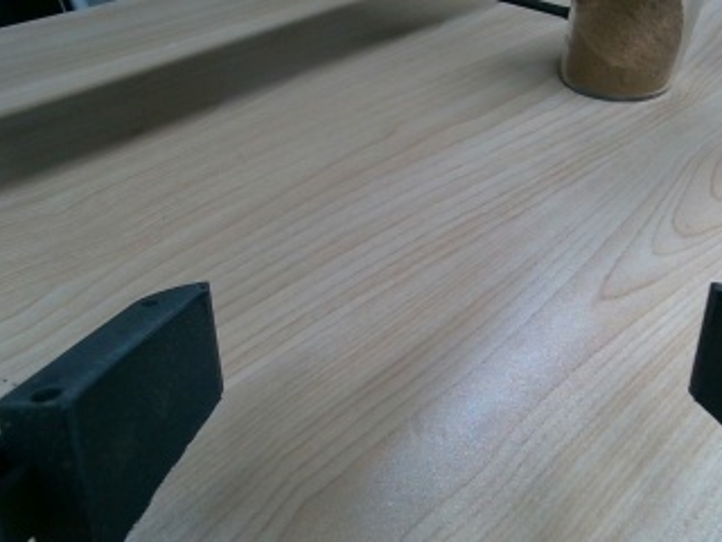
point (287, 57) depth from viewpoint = 351 mm
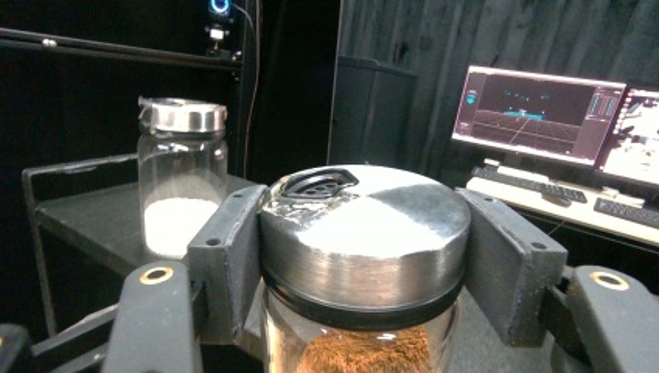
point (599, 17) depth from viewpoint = 1647 mm
